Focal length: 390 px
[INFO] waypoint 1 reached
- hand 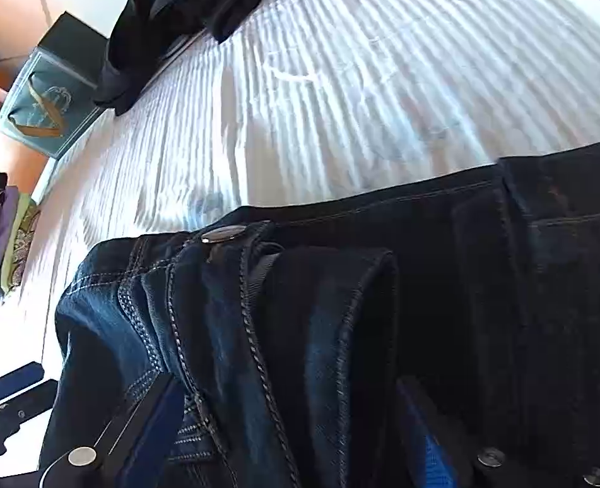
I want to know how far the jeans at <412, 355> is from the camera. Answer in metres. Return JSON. {"answer_m": 0.122}
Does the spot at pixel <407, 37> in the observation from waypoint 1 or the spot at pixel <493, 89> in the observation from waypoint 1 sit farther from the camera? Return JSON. {"answer": "spot at pixel <407, 37> in the observation from waypoint 1"}
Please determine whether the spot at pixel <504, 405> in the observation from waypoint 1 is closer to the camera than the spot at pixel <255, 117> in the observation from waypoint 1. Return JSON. {"answer": true}
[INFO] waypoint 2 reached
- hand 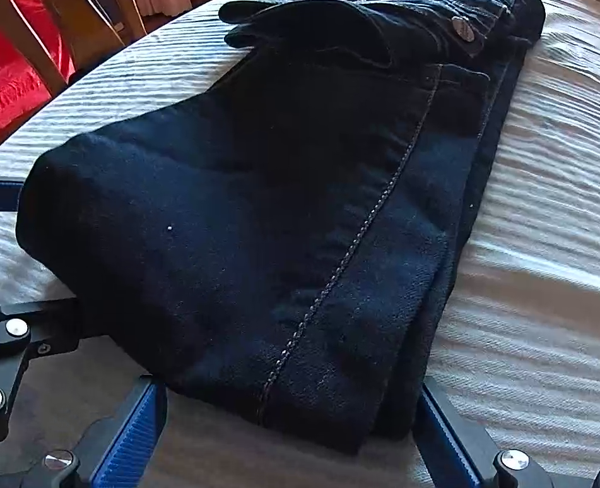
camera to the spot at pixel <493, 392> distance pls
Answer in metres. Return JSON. {"answer_m": 0.121}
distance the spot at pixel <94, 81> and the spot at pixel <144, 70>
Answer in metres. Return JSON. {"answer_m": 0.053}
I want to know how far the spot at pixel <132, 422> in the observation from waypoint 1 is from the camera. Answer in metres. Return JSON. {"answer_m": 0.082}
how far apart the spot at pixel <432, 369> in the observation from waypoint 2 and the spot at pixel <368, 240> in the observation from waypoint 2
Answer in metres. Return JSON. {"answer_m": 0.051}
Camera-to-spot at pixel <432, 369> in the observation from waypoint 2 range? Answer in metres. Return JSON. {"answer_m": 0.129}
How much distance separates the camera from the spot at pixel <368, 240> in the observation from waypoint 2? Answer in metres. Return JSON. {"answer_m": 0.136}
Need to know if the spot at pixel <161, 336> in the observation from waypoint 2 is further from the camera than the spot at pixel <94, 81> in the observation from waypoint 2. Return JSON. {"answer": false}
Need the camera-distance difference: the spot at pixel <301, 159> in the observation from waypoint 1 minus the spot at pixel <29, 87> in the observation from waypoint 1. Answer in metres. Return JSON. {"answer_m": -0.285}
